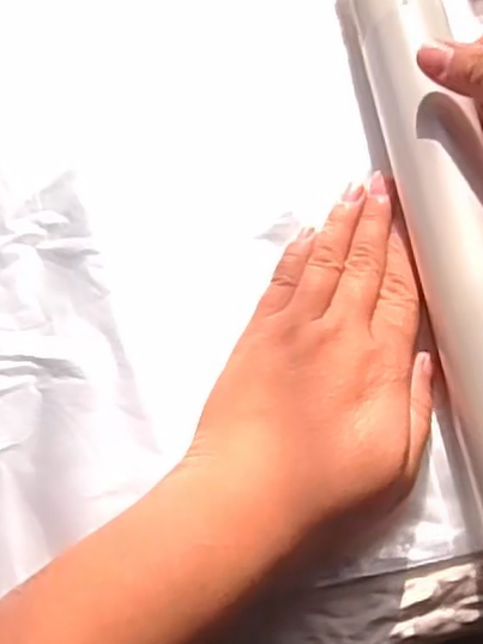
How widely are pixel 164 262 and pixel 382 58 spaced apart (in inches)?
5.02

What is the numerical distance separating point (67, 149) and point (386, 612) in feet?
0.765

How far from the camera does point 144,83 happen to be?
37.2 centimetres

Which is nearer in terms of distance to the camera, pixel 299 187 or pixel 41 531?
pixel 41 531

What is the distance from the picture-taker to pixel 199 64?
0.376m

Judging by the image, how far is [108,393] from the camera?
13.06 inches

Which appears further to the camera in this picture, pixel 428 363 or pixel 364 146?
pixel 364 146

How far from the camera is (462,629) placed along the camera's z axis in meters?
0.315

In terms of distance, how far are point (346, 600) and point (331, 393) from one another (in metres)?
0.079

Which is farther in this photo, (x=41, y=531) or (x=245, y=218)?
(x=245, y=218)

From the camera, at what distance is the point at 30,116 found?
0.364 metres

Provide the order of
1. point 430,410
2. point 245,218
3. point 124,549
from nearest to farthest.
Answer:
point 124,549 < point 430,410 < point 245,218

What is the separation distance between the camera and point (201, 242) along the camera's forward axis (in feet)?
1.142

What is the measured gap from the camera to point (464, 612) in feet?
1.031

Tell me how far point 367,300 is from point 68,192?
0.139 m

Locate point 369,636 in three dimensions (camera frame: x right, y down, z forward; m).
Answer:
(0.049, 0.117, 0.313)

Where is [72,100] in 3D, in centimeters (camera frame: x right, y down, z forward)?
(-7.7, -10.2, 36.8)

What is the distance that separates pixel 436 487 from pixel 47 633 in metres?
0.150

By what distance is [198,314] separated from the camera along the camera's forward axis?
1.108ft

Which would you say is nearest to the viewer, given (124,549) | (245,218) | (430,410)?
(124,549)

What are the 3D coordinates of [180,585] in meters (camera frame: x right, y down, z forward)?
(-0.018, 0.080, 0.258)

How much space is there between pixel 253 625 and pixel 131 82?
238 mm

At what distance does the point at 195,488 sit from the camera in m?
0.278
